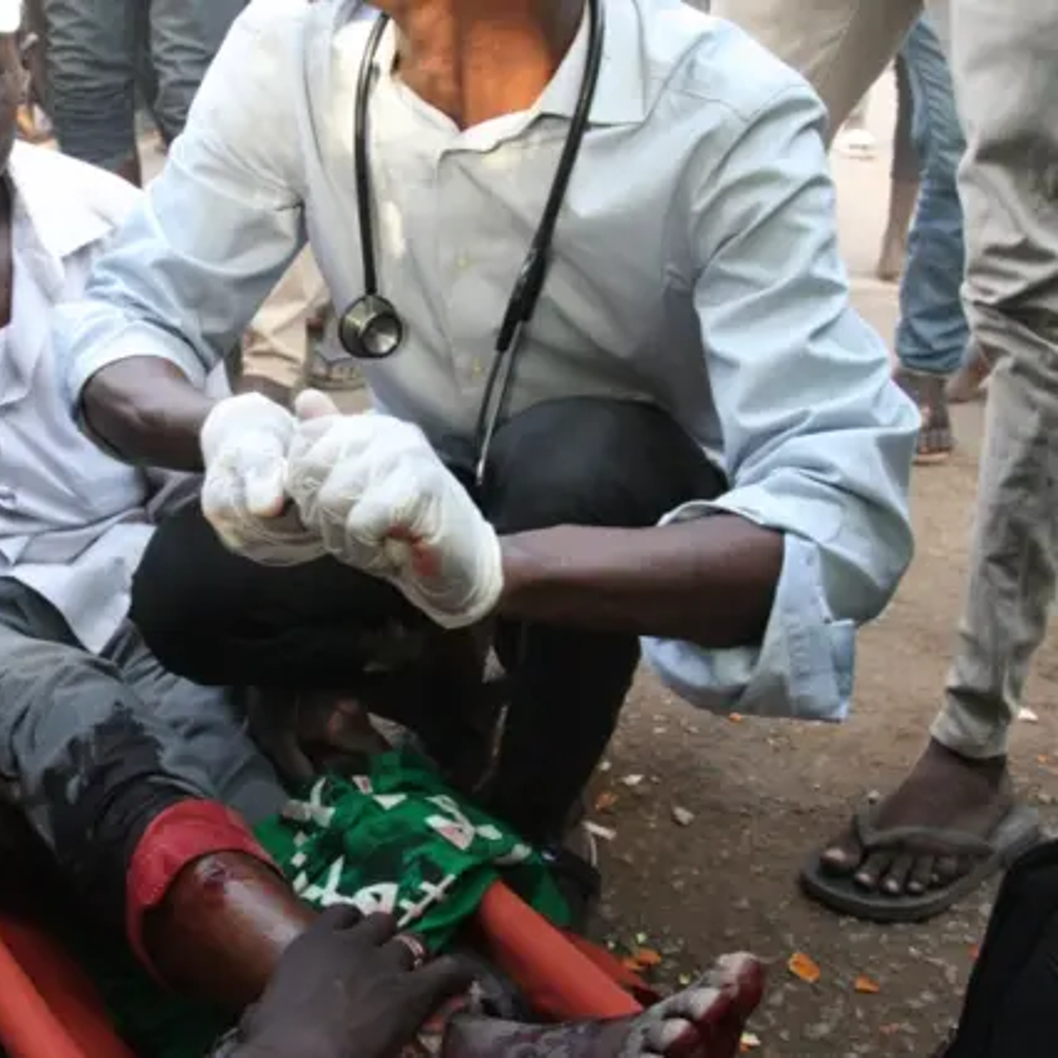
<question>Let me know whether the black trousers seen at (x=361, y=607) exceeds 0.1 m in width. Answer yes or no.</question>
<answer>yes</answer>
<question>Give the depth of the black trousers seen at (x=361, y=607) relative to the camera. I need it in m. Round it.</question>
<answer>2.2 m</answer>
